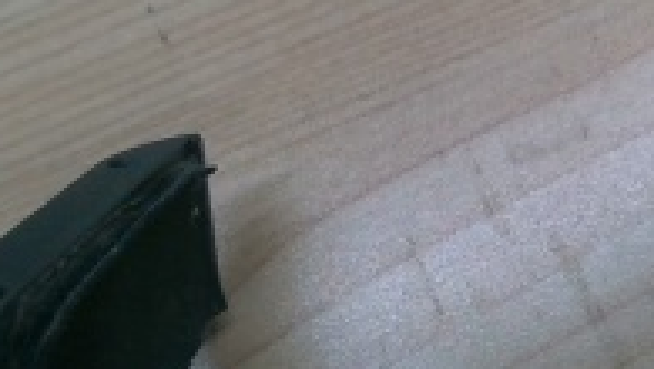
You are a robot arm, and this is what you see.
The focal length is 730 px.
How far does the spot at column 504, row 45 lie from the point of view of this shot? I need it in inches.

4.3 inches

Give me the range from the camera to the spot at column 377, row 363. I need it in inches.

4.0 inches

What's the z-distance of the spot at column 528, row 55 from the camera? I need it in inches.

4.2 inches

